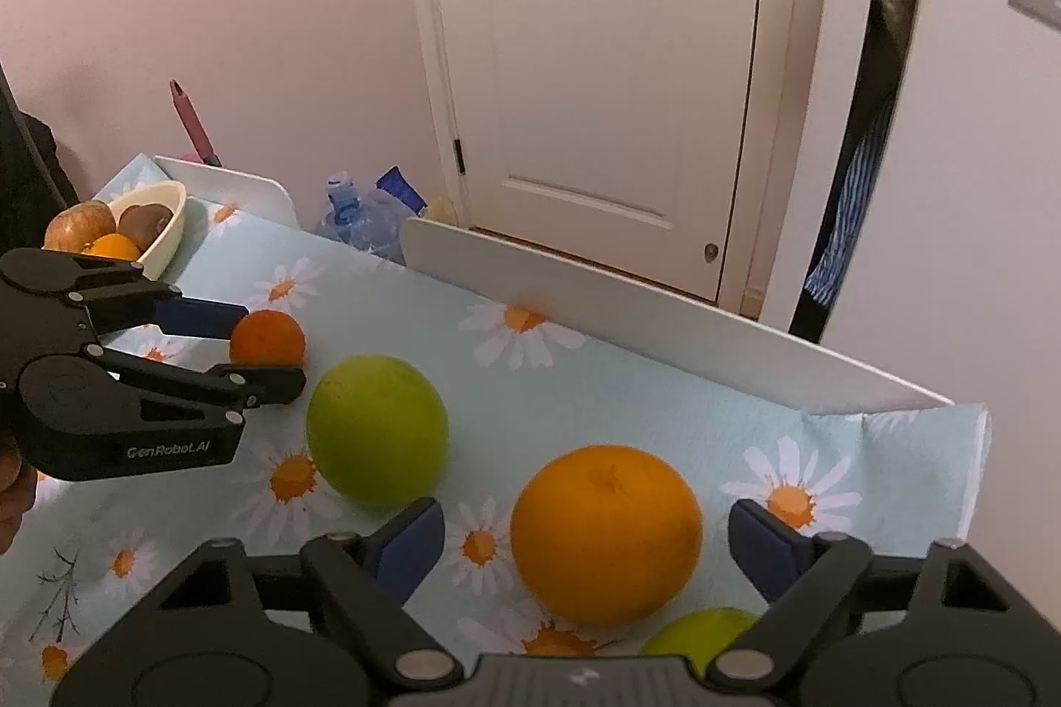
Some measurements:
(1) How far does the big orange lie from the point of view of this shot?
Solution: 0.145 meters
(2) Length of the straight line joining the big orange seen at (607, 534) and the lime seen at (698, 632)?
Solution: 0.037 meters
(3) The big orange width?
Solution: 0.057 meters
(4) What's the distance to the lime from the camera position?
Solution: 0.127 meters
